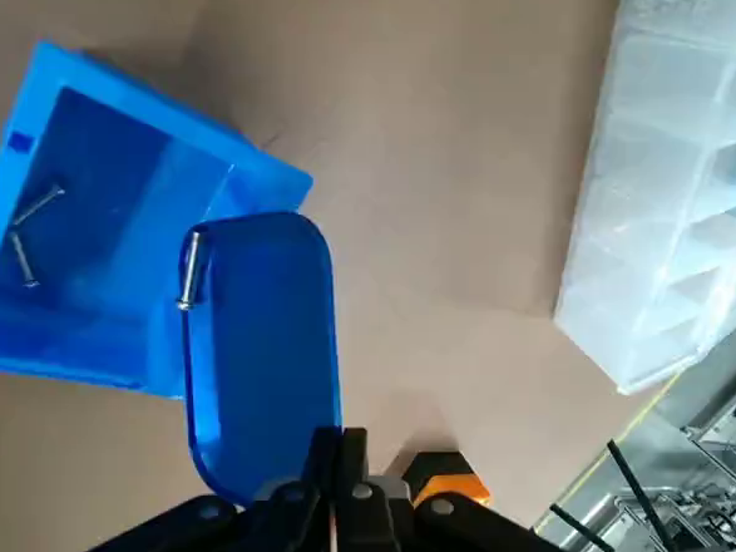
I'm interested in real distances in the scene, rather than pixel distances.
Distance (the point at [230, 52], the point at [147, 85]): 5 cm
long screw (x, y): [191, 269]
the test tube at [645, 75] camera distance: no test tube in this image
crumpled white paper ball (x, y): crumpled white paper ball not found
